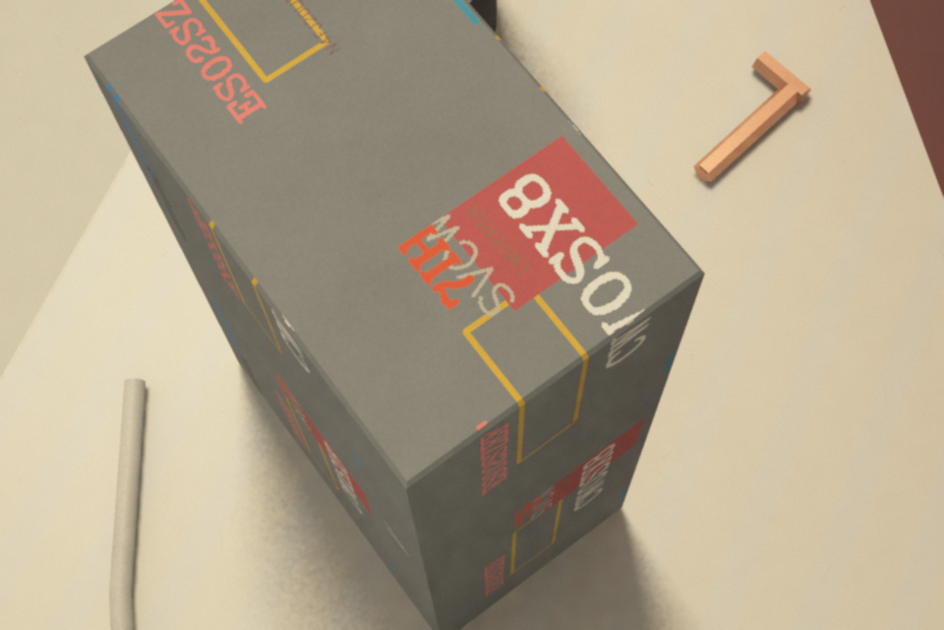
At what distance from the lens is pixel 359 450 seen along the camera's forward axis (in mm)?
263

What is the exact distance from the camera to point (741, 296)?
0.431 m

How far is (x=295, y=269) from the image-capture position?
0.813ft

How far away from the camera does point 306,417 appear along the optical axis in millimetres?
327

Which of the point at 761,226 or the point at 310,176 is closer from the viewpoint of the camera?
the point at 310,176

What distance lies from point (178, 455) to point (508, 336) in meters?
0.199

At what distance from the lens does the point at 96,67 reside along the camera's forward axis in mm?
263

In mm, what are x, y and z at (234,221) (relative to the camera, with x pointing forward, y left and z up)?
(251, 42, 16)

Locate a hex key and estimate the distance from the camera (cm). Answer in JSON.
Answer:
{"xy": [757, 119], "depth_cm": 44.5}

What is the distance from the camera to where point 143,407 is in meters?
0.417

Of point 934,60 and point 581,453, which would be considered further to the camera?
point 934,60

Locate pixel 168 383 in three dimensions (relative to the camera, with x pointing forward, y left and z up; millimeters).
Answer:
(423, 90, -20)

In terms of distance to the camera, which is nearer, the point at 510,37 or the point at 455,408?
the point at 455,408

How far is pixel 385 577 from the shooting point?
40.2 cm

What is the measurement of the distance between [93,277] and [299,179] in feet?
0.660

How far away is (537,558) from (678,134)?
0.482 ft

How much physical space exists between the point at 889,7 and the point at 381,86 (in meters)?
0.249

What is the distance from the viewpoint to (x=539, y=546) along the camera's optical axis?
1.211 feet
